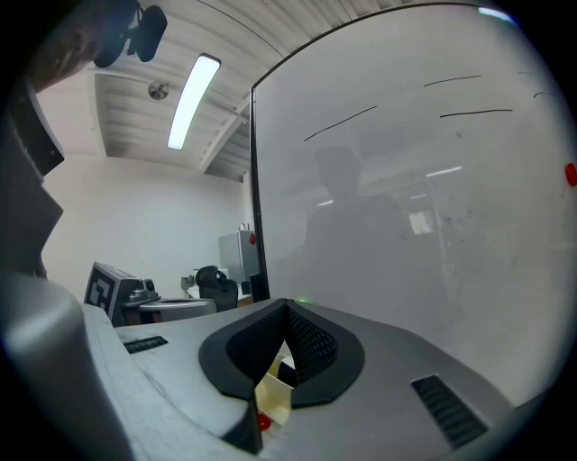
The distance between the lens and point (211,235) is 2.5 m.
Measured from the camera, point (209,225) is 2.5 m away.
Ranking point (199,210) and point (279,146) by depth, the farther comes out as point (199,210).
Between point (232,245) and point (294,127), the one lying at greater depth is point (232,245).
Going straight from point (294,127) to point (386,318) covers 0.4 m.
